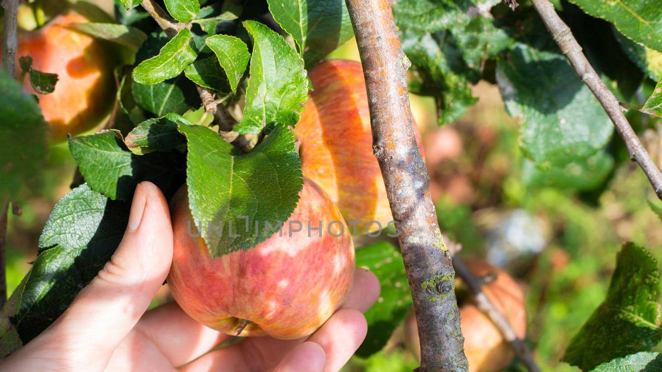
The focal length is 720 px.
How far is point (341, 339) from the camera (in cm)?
31.6
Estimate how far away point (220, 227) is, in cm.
23.3
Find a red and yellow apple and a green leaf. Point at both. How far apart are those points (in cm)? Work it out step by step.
Red and yellow apple: pixel (266, 271), depth ≈ 26.8 cm
Green leaf: pixel (58, 268), depth ≈ 28.1 cm
Difference across the image ≈ 8.2 cm
Depth difference = 28.1 - 26.8 = 1.3 cm
Distance = √(difference across the image² + depth difference²) = √(8.2² + 1.3²) = 8.3 cm
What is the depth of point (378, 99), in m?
0.27
